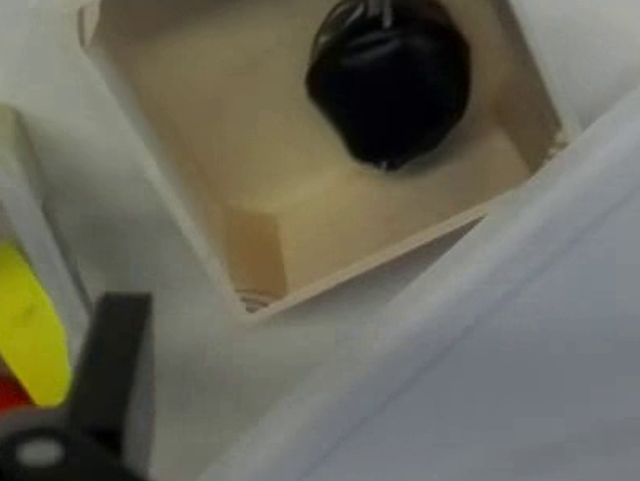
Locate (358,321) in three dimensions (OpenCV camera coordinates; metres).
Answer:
(0.015, 0.033, 0.481)

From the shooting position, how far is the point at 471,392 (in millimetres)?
470

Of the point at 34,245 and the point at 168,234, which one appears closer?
the point at 34,245

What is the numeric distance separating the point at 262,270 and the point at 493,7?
12.3cm

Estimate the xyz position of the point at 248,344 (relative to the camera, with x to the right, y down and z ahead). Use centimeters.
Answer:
(-3.0, 4.2, 48.1)

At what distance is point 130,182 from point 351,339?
11.2 centimetres

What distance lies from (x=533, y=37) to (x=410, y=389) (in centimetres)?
14.9

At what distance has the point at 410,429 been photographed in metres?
0.479

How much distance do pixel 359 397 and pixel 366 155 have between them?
0.110 metres

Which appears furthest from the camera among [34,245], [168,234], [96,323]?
[168,234]

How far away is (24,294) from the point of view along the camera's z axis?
439 millimetres

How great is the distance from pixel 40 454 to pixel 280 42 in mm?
317

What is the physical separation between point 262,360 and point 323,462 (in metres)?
0.048

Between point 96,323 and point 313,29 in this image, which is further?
point 313,29

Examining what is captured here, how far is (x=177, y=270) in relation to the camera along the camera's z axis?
460mm

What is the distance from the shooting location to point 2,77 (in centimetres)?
41.3

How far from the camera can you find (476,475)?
49.5cm

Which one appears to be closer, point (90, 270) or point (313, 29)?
point (313, 29)

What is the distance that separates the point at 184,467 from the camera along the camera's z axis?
19.98 inches

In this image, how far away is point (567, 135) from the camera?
40.6cm

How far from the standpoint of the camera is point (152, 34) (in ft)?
1.342

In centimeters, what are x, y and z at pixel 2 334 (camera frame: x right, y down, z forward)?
(-12.2, 3.6, 44.2)

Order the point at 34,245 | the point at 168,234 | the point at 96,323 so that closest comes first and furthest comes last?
1. the point at 96,323
2. the point at 34,245
3. the point at 168,234
